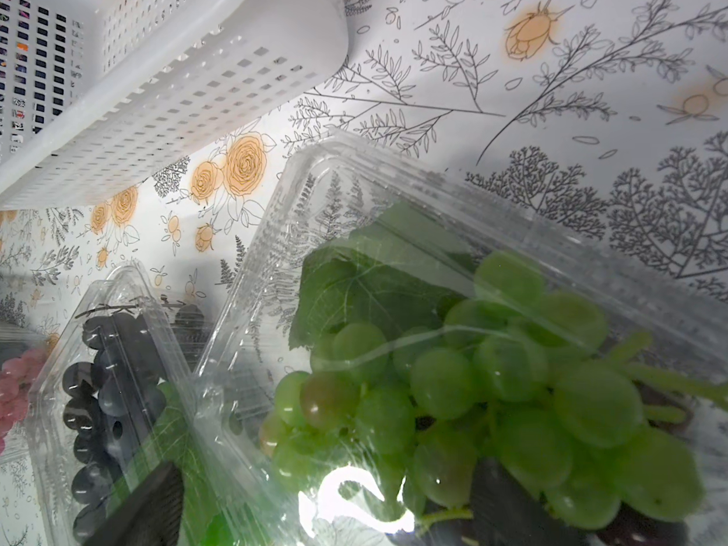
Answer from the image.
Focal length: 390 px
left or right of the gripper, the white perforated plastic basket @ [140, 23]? left
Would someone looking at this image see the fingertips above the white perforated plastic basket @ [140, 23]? no
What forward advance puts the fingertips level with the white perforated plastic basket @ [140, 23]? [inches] 13.4 in
